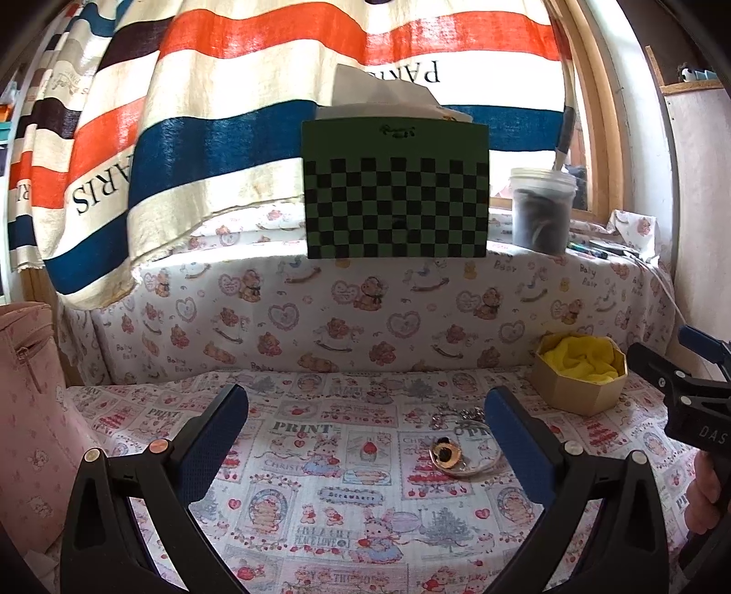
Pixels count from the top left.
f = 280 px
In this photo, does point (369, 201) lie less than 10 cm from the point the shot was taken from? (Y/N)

N

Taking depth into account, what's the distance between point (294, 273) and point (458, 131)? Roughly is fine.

21 cm

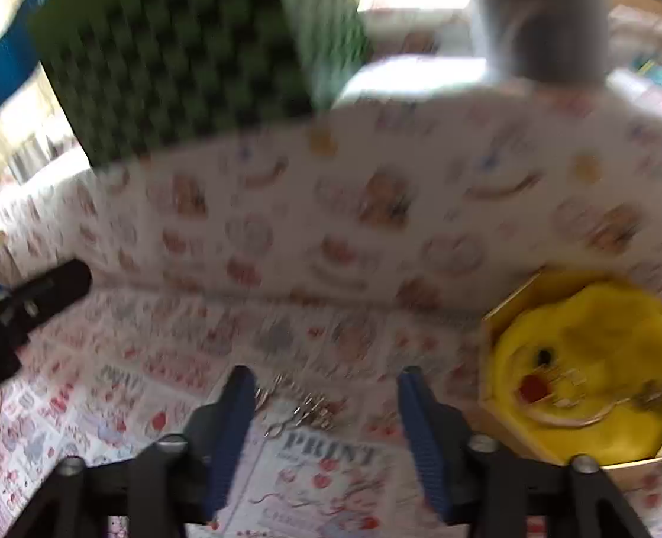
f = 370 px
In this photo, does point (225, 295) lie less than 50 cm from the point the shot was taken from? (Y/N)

Y

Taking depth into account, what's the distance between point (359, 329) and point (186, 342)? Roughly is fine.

13 cm

